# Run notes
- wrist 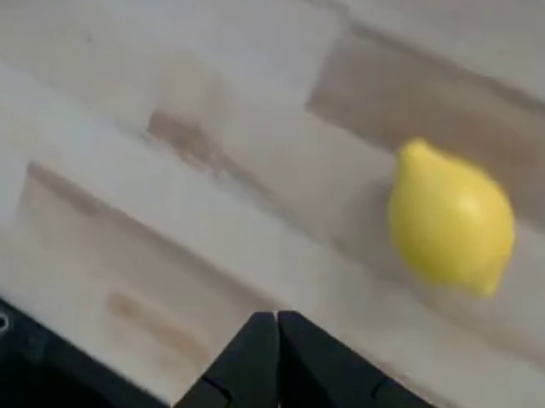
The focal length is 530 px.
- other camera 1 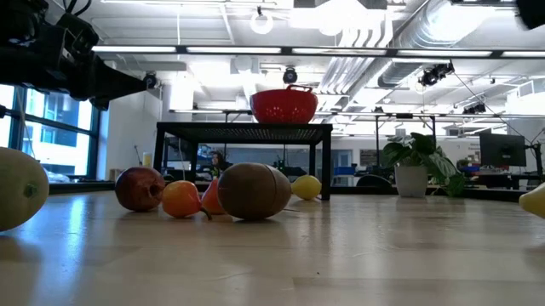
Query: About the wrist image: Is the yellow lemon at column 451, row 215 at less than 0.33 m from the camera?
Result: Yes
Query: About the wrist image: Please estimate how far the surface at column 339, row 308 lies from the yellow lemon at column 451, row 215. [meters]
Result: 0.080
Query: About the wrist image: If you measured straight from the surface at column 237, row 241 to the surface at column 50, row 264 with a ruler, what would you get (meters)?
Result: 0.114
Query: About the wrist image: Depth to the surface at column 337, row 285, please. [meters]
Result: 0.249
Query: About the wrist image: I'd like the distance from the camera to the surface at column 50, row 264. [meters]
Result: 0.290
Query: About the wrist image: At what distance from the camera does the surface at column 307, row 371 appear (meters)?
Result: 0.077
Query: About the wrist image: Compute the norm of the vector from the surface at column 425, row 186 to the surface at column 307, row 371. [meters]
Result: 0.135
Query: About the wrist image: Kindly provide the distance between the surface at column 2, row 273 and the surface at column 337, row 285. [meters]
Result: 0.198
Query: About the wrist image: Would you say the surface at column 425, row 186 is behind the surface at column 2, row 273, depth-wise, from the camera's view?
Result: No
